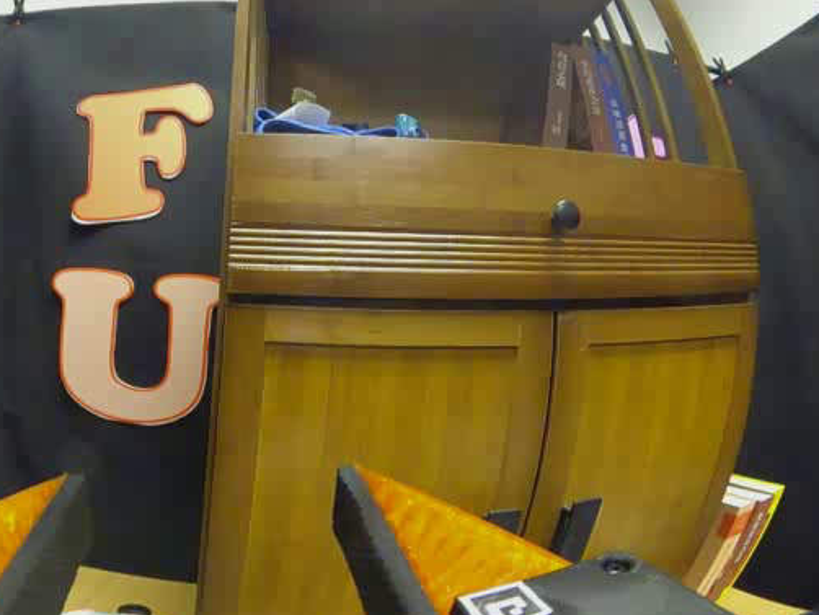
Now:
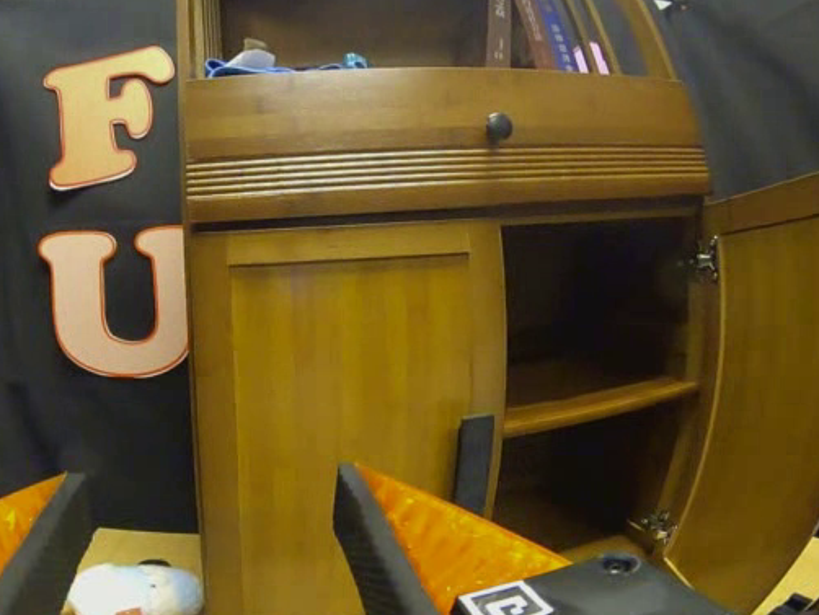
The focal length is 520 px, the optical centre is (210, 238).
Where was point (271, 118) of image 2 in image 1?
[328, 185]
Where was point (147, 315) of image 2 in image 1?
[159, 363]
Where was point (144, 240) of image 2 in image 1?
[164, 286]
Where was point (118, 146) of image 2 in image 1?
[146, 184]
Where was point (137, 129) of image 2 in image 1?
[169, 169]
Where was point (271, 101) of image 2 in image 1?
[329, 167]
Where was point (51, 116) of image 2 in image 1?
[81, 145]
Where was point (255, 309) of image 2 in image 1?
[288, 387]
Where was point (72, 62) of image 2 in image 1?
[109, 90]
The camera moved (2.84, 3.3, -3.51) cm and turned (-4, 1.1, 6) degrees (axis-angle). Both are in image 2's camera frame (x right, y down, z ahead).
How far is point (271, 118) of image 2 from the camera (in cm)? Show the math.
Match in image 1: (328, 185)
Lens distortion: too large to triangulate
Depth ≈ 45.4 cm
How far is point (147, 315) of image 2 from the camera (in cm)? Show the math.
Match in image 1: (159, 363)
Lens distortion: too large to triangulate
Depth ≈ 96.7 cm
